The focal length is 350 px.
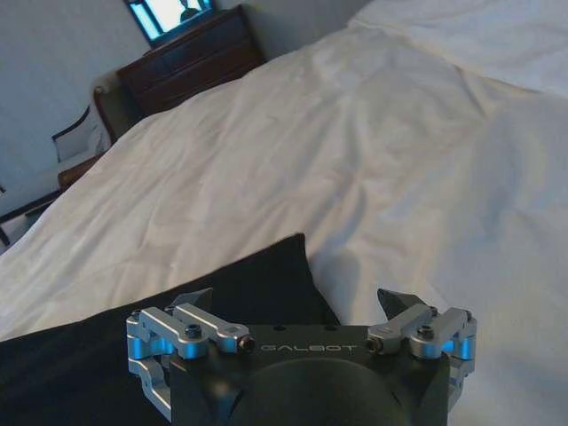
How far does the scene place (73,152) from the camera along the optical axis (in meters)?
3.575

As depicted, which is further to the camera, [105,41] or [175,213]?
[105,41]

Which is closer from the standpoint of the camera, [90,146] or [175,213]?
[175,213]

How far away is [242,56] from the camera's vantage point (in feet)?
9.254

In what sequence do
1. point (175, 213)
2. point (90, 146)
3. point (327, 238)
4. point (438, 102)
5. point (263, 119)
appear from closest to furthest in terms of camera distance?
1. point (327, 238)
2. point (438, 102)
3. point (175, 213)
4. point (263, 119)
5. point (90, 146)

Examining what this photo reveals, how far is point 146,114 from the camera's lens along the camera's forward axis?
302.7 cm

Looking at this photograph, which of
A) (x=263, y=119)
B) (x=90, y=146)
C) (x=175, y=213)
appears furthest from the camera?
(x=90, y=146)

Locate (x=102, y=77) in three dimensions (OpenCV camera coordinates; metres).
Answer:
(-1.413, -1.099, 2.740)

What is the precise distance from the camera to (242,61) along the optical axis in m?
2.845

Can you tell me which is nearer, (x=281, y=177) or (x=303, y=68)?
(x=281, y=177)

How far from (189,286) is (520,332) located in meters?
0.312

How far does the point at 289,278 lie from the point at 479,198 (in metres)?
0.191

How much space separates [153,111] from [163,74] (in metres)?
0.327

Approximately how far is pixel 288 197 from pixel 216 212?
0.378 feet

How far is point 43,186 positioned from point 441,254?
361.8 cm

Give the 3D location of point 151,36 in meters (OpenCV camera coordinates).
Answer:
(-1.165, -1.620, 3.117)

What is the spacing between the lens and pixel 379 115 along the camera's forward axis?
1.820ft

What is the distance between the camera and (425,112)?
507 mm

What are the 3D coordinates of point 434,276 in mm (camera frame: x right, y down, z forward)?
(127, 50, 286)

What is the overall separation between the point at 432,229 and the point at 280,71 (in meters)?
1.003

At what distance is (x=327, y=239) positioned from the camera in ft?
1.270

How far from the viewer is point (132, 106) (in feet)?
10.477

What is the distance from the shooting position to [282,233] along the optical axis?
0.425m
